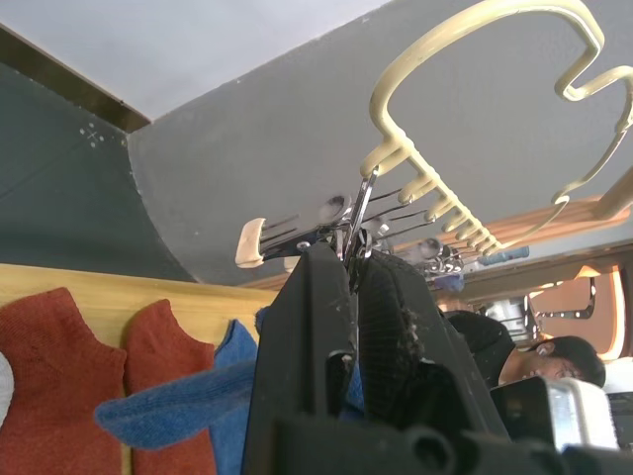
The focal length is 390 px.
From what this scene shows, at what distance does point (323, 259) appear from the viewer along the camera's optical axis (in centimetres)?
8.2

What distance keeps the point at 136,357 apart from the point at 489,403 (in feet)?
1.039

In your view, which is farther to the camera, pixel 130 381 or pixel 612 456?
pixel 130 381

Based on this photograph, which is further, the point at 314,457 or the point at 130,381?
the point at 130,381

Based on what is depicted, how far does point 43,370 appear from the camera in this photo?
24.9 cm

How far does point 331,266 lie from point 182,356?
31.6cm

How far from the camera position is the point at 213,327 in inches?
16.68

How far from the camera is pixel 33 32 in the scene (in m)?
0.798

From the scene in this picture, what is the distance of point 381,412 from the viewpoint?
6.8cm

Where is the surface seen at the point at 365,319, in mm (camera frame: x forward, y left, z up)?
(85, -11, -18)

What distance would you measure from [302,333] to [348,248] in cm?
4.3

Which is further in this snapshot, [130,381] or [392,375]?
[130,381]

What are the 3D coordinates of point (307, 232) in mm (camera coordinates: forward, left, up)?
(134, 3, 2)

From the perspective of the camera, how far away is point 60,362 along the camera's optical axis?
259 millimetres

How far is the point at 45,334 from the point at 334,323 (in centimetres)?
28.5

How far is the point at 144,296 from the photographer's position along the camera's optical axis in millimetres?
379

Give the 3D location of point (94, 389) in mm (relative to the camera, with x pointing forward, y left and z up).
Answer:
(267, 154, -105)

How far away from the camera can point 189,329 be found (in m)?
0.396

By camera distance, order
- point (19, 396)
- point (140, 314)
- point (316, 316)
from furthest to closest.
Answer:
point (140, 314), point (19, 396), point (316, 316)

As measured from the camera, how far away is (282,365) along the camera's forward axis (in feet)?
0.206

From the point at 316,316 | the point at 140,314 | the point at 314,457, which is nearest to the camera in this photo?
the point at 314,457

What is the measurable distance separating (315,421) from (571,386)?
0.480 ft
